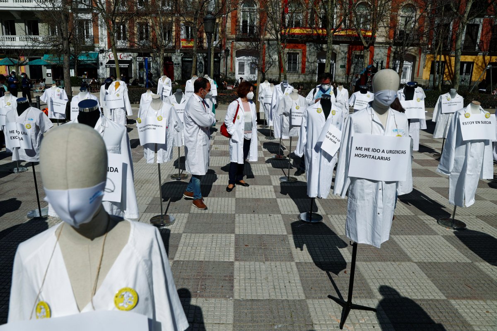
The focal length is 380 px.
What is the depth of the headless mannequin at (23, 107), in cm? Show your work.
Endpoints: (20, 97), (20, 115)
Actual size ≈ 32.4 cm
Apparent size = 115 − 97 = 18 px
Distance from the camera = focal length × actual size / apparent size = 380 × 32.4 / 18 = 684.0 cm
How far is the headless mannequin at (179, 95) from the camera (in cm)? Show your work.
Endpoints: (176, 89), (180, 102)
Actual size ≈ 37.1 cm
Apparent size = √((180 − 176)² + (102 − 89)²) = 14 px
Distance from the camera = focal length × actual size / apparent size = 380 × 37.1 / 14 = 1007.0 cm
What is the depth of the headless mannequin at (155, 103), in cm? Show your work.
Endpoints: (156, 94), (156, 110)
Actual size ≈ 28.3 cm
Apparent size = 110 − 94 = 16 px
Distance from the camera = focal length × actual size / apparent size = 380 × 28.3 / 16 = 672.1 cm
